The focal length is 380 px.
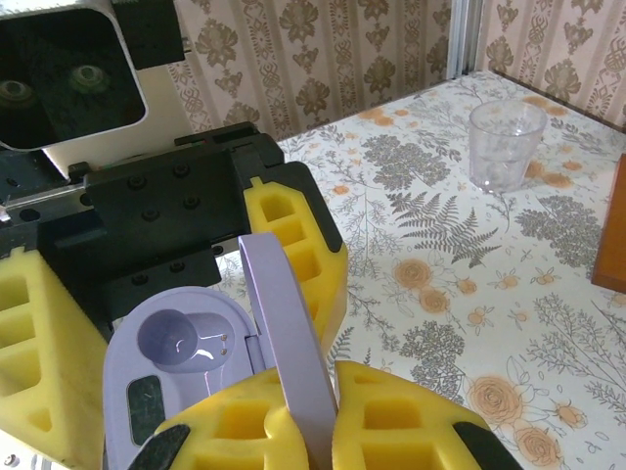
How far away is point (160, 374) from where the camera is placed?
0.313 feet

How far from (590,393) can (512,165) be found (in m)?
0.26

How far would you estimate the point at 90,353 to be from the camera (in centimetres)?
11.8

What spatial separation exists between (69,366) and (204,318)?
39mm

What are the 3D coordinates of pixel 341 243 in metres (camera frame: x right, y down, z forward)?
(0.009, 0.003, 0.126)

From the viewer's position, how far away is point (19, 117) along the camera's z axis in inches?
3.89

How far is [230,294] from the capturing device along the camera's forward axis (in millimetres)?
443

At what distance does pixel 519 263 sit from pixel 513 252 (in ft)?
0.06

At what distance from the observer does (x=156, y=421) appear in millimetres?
89

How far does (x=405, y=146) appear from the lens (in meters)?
0.59

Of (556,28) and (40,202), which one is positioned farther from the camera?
(556,28)

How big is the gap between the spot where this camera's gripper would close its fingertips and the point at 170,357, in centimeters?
4.0

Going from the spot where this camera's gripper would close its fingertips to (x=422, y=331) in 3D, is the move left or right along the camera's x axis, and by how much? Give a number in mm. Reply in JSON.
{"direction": "right", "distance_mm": 102}

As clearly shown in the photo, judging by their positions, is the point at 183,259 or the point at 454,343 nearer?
the point at 183,259

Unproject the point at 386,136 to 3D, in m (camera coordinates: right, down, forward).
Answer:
(0.115, -0.159, 0.619)

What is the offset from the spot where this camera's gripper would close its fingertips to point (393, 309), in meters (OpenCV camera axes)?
(0.079, 0.042, 0.301)

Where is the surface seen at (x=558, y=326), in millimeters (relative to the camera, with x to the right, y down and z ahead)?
(226, 85, 352)

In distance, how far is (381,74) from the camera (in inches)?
29.50

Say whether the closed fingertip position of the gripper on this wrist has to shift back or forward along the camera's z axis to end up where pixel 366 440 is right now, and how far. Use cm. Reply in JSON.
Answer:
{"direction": "back", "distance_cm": 3.5}

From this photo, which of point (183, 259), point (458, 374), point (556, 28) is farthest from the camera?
point (556, 28)

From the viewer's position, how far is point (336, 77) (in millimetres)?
718

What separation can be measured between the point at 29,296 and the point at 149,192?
0.166 feet

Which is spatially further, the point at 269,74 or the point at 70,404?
the point at 269,74

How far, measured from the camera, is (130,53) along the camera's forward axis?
111 millimetres

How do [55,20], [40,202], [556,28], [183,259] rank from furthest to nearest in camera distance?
[556,28] > [183,259] > [40,202] > [55,20]

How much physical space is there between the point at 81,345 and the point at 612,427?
36.5cm

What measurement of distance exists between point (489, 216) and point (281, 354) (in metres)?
0.45
